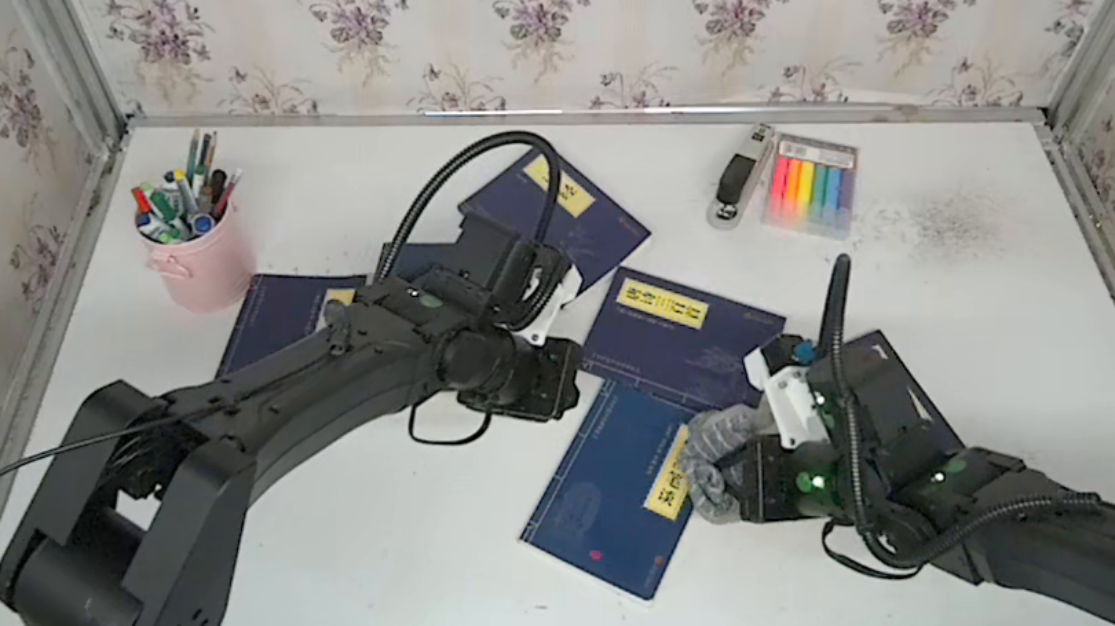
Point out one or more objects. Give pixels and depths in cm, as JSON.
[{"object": "grey black stapler", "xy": [737, 190], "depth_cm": 109.9}, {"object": "clear box of highlighters", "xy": [811, 185], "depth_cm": 115.9}]
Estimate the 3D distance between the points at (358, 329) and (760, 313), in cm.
52.9
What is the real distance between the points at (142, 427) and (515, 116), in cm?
83.2
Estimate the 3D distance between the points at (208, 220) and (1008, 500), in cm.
74.0
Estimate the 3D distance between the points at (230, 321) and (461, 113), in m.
0.400
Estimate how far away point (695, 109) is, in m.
1.296
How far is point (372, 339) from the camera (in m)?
0.620
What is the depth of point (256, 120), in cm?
127.1
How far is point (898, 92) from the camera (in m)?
1.280
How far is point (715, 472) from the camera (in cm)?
85.9
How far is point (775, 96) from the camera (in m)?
1.290
